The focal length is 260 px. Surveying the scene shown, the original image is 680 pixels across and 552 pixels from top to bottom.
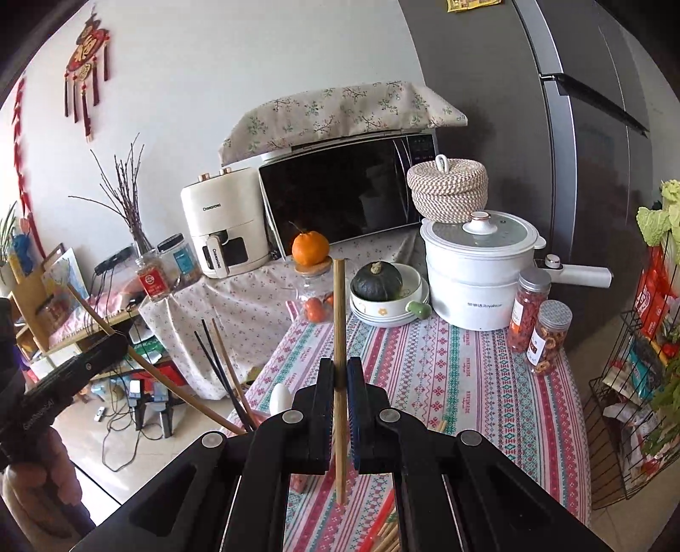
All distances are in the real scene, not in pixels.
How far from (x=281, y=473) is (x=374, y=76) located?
1.051 m

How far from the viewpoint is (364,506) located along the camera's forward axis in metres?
0.251

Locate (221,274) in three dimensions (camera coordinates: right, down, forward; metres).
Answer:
(-0.317, -0.065, 0.636)

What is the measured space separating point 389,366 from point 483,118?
69.8 centimetres

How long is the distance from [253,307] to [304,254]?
1.022 feet

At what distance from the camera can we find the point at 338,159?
55.2 centimetres

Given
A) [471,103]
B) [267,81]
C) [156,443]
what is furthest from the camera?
[156,443]

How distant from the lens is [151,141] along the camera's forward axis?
63.6 cm

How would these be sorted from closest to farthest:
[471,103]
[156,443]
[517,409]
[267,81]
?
1. [517,409]
2. [471,103]
3. [267,81]
4. [156,443]

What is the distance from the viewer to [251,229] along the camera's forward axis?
0.674 metres

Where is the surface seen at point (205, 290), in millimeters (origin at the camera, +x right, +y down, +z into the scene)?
(-399, -24, 698)

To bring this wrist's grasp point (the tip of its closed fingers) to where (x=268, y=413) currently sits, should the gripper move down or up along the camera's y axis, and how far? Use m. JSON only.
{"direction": "down", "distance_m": 0.159}

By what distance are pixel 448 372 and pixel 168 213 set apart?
1.015 meters

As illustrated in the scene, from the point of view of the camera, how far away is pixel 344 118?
48.5cm

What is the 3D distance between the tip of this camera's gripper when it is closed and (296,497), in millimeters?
281

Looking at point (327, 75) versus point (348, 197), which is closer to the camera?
point (348, 197)

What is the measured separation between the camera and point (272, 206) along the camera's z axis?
0.579m

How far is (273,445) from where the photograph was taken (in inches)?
2.50

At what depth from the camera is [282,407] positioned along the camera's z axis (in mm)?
274

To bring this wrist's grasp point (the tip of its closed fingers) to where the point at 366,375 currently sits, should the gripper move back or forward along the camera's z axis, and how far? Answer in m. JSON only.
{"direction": "forward", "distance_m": 0.311}

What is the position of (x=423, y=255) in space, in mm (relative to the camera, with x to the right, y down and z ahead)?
(245, -130, 758)

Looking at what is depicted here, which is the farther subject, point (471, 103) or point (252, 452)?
point (471, 103)

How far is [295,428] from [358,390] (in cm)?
3.0

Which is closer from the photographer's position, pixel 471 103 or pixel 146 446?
pixel 471 103

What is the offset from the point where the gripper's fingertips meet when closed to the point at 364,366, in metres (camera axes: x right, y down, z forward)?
(0.040, 0.085, 0.330)

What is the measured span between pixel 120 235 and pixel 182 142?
0.475m

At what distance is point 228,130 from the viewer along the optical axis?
0.700m
